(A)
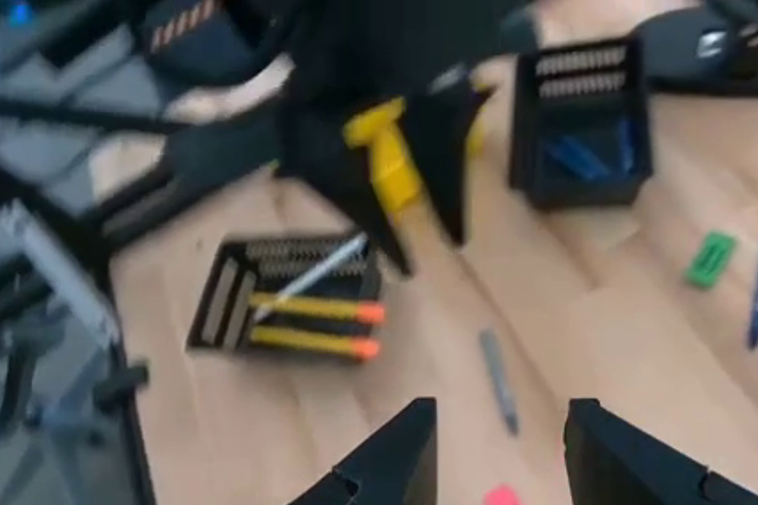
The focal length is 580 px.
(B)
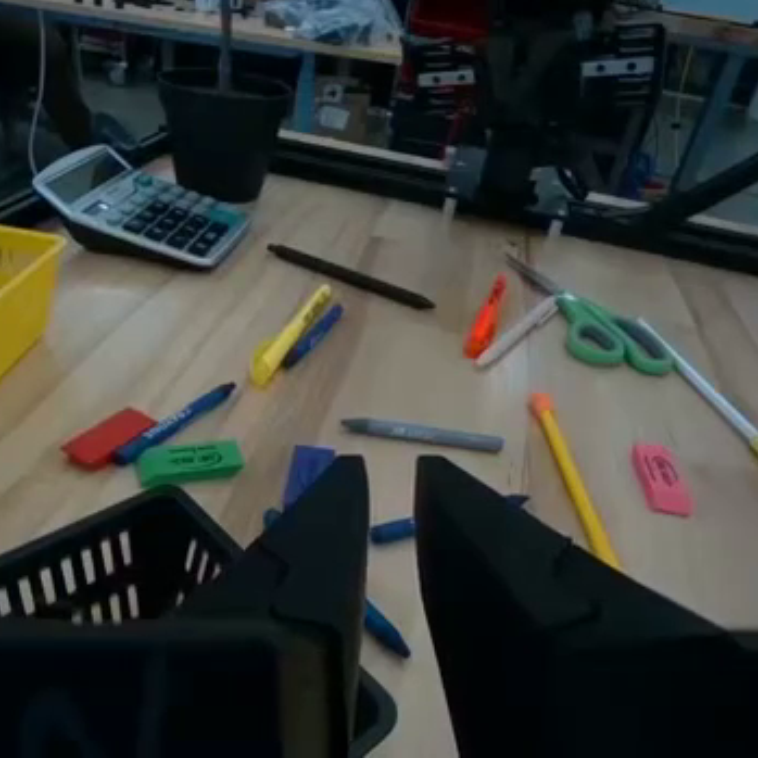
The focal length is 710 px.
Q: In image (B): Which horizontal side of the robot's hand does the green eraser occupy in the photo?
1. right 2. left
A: 2
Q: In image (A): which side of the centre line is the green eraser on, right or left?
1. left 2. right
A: 2
